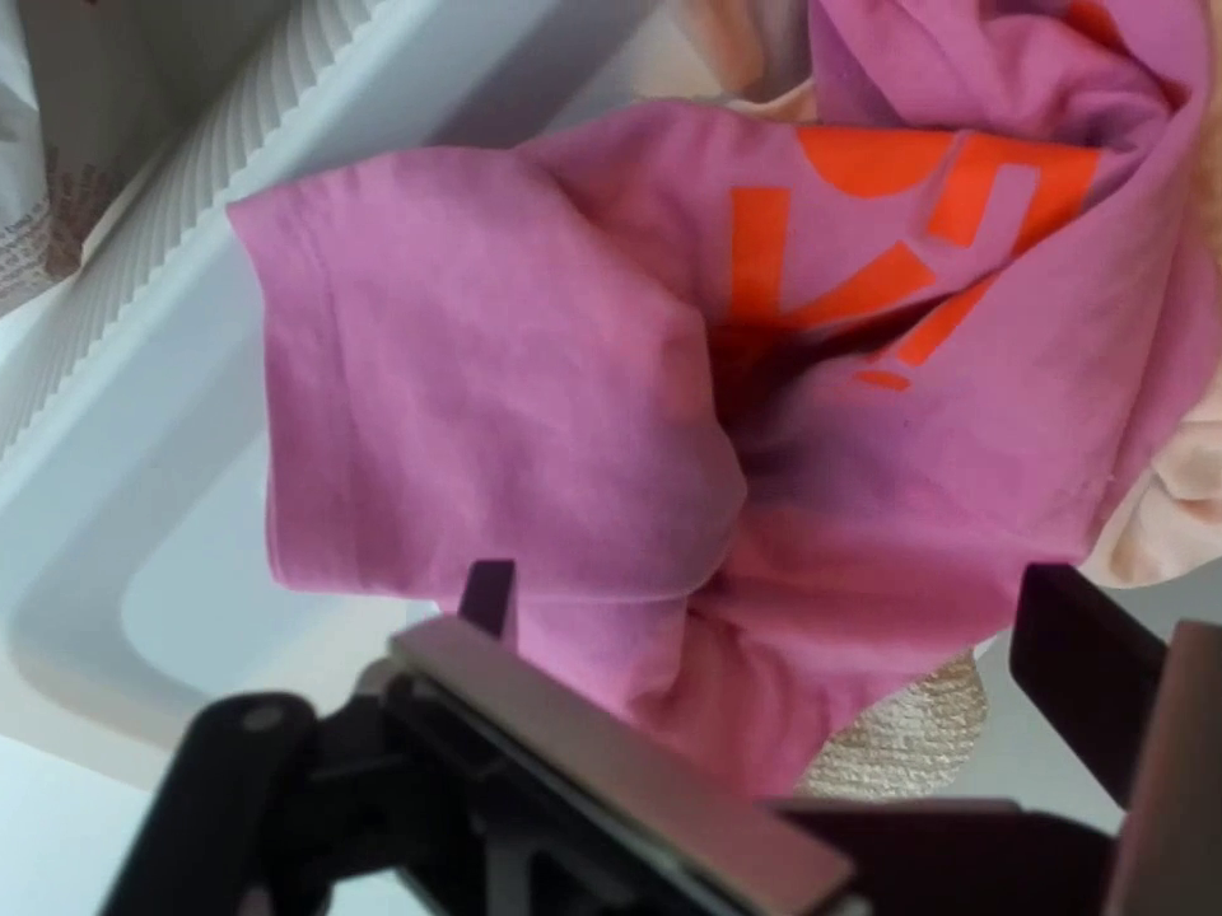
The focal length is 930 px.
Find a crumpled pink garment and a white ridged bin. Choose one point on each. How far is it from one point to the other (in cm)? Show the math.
Crumpled pink garment: pixel (513, 383), depth ≈ 18.1 cm
White ridged bin: pixel (80, 536), depth ≈ 24.3 cm
Gap in the image plane ≈ 12.2 cm
Depth gap = 24.3 - 18.1 = 6.2 cm
Distance = √(gap in the image plane² + depth gap²) = √(12.2² + 6.2²) = 13.7 cm
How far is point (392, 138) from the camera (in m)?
0.21
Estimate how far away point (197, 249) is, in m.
0.21
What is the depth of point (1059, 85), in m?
0.17
